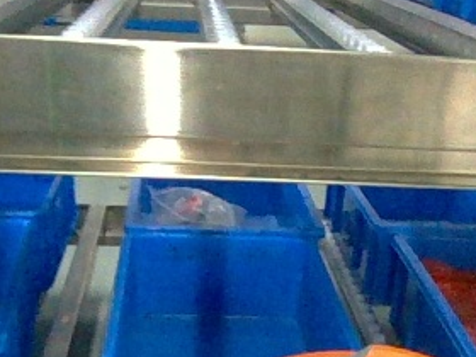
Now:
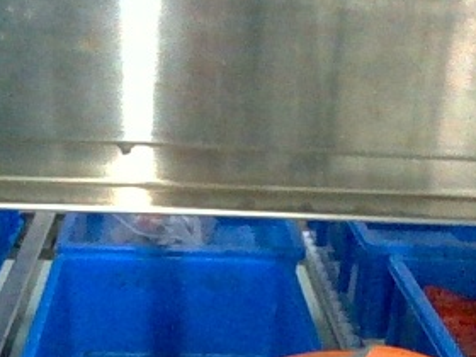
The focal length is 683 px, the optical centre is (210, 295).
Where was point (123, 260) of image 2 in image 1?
[176, 237]
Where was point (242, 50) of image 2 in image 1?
[303, 89]
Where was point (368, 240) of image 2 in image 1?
[376, 222]
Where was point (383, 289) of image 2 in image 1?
[389, 261]
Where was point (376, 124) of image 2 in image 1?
[378, 130]
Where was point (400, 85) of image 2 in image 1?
[392, 107]
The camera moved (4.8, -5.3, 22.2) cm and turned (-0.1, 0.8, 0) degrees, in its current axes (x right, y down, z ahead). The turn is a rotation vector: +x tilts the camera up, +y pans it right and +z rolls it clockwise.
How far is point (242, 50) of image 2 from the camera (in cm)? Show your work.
Same point in image 1: (303, 89)
Lens distortion: small
Corrected for the turn = (303, 89) rotated by (0.1, -0.8, 0) degrees = (293, 88)
Disparity in x = 293 − 242 = 51 px
Pixels from centre = 293 − 210 = 83 px
Depth = (focal length × move right − pixels from centre × move ahead) / disparity = (683 × 4.8 − 83 × 22.2) / 51 = (3278.4 − 1842.6) / 51 = 1435.8 / 51 = 28.2 cm
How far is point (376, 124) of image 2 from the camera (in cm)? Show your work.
Same point in image 1: (378, 130)
Lens distortion: small
Corrected for the turn = (378, 130) rotated by (0.1, -0.8, 0) degrees = (368, 129)
Disparity in x = 368 − 376 = -8 px, too small to triangulate
Estimated depth ≈ 29.8 cm
